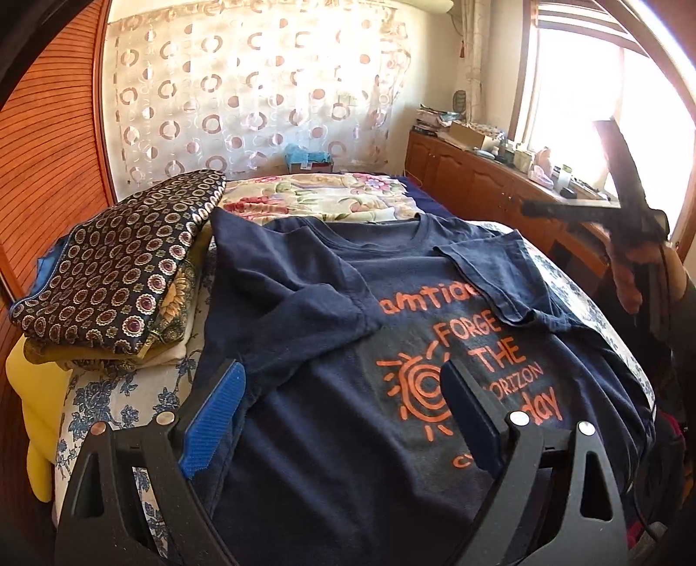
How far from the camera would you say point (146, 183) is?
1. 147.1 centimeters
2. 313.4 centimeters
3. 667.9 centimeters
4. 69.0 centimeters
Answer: 1
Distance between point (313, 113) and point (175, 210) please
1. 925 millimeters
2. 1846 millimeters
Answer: 2
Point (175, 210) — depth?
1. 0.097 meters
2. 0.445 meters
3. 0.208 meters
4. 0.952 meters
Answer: 3
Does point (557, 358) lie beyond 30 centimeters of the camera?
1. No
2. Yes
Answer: 1
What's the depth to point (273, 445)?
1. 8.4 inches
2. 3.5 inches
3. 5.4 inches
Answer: 3
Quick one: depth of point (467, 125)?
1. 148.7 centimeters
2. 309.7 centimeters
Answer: 1
